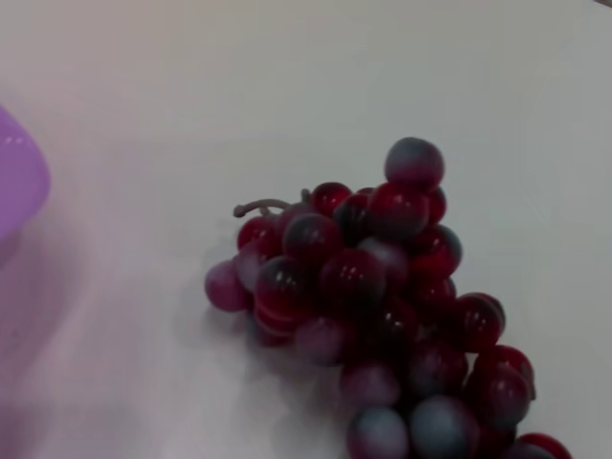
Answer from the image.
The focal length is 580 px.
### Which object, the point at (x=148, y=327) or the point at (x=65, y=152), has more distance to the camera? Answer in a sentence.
The point at (x=65, y=152) is farther.

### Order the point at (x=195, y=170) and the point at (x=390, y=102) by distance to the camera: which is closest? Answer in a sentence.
The point at (x=195, y=170) is nearer the lens.

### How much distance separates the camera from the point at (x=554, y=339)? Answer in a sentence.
It's roughly 24 centimeters from the lens.

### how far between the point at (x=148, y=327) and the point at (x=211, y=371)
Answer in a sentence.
I get 3 centimeters.

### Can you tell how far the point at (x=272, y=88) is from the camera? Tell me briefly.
31 centimeters.

